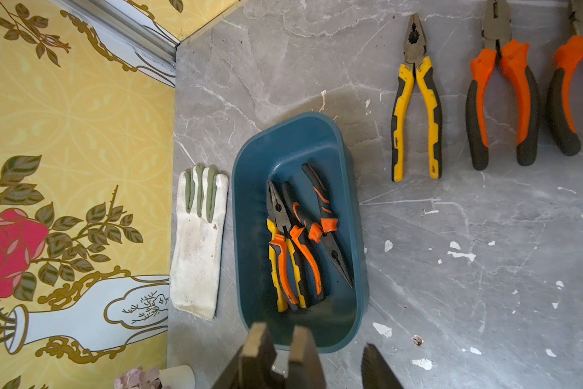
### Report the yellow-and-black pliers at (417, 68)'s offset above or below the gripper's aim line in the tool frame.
10.6 centimeters up

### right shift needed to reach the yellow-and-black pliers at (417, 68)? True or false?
True

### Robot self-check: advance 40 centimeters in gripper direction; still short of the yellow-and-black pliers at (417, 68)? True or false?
False

